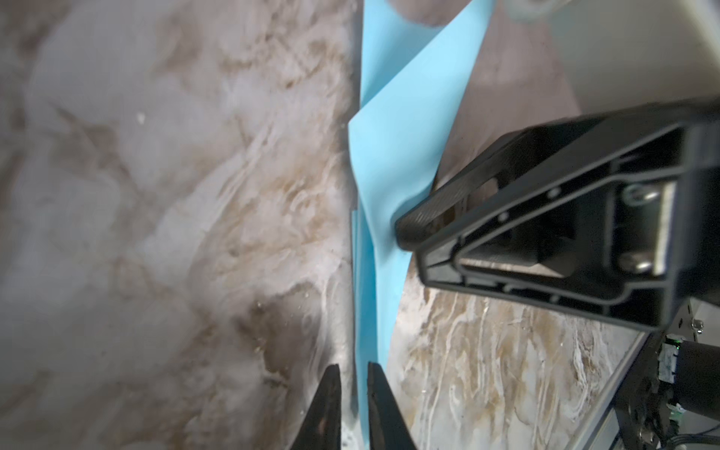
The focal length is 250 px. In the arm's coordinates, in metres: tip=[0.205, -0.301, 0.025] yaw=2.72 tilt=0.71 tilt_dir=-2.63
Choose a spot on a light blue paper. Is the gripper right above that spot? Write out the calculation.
Light blue paper: at (418, 61)
Spot straight below the gripper: (332, 364)
Offset right in the picture ≈ 0.031 m
Offset up in the picture ≈ 0.127 m
Picture right, in the arm's axes = (cos(yaw), sin(yaw)) = (cos(2.72), sin(2.72)) = (-0.912, 0.409)
Picture up, in the arm's axes = (-sin(yaw), cos(yaw)) = (-0.409, -0.912)
Move = offset right · picture right + offset up · picture up = 0.031 · (-0.912, 0.409) + 0.127 · (-0.409, -0.912) = (-0.080, -0.103) m
Target = tip + move = (0.205, -0.301) + (-0.080, -0.103) = (0.125, -0.404) m
Length of the move = √((-0.080)² + (-0.103)²) = 0.130 m
Lined up (within 0.02 m)? 0.130 ≥ 0.02, so no
